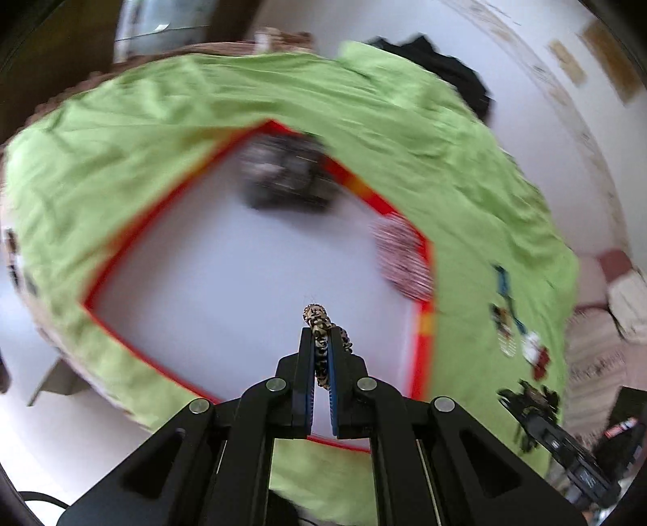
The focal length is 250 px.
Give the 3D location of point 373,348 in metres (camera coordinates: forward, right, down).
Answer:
(0.213, 0.046, 0.070)

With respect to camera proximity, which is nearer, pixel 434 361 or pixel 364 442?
pixel 364 442

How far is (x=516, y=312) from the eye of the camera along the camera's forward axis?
18.66 inches

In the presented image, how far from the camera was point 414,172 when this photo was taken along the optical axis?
1.477 ft

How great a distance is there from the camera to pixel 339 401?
0.244 ft

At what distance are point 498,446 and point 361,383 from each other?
5.2cm

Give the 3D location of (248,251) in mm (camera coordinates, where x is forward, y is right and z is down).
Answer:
(190, -59, -15)

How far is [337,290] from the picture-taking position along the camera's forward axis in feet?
0.722

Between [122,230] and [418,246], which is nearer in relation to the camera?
[122,230]

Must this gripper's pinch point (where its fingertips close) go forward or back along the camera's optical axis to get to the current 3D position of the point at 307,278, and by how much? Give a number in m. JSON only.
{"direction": "forward", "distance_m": 0.078}

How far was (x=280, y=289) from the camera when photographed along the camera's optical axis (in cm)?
19.2

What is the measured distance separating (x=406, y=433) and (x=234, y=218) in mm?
191

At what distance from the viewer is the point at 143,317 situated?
12.8cm

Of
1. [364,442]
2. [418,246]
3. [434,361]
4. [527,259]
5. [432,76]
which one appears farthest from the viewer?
[527,259]

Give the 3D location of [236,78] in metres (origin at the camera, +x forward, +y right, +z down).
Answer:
(0.288, -0.135, -0.302)

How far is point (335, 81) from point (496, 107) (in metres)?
0.629

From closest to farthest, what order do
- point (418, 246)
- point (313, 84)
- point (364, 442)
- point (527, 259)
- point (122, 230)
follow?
1. point (122, 230)
2. point (364, 442)
3. point (418, 246)
4. point (313, 84)
5. point (527, 259)

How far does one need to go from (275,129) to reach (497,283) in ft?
1.725

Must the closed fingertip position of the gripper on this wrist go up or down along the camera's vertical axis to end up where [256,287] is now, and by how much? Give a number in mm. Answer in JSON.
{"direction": "up", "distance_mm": 22}

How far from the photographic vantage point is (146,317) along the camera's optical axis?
0.424ft

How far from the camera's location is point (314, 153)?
0.211m

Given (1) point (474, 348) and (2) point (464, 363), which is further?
(1) point (474, 348)

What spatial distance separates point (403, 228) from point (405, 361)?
5.72 inches

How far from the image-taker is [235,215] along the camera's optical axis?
0.646 ft

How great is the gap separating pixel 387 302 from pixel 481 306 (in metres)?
0.245

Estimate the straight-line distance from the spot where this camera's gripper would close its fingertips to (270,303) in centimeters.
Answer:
6.5

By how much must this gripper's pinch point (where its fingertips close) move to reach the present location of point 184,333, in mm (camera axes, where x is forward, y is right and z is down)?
(9, -89, 6)
